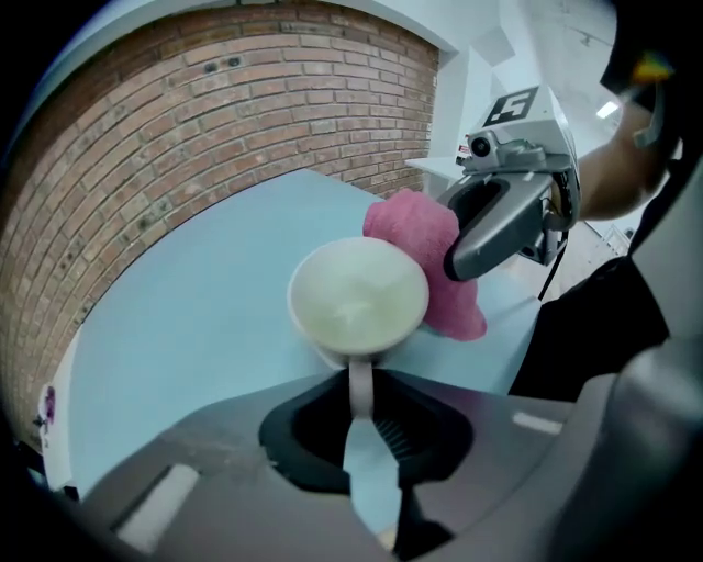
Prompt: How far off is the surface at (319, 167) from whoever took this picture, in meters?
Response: 0.58m.

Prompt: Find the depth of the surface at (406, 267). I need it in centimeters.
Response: 11cm.

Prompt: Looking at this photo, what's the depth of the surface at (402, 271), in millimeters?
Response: 109mm.

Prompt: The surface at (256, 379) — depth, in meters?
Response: 0.13m.

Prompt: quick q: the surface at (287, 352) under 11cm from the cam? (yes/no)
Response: No.

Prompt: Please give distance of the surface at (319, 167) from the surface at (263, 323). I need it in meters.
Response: 0.66m.

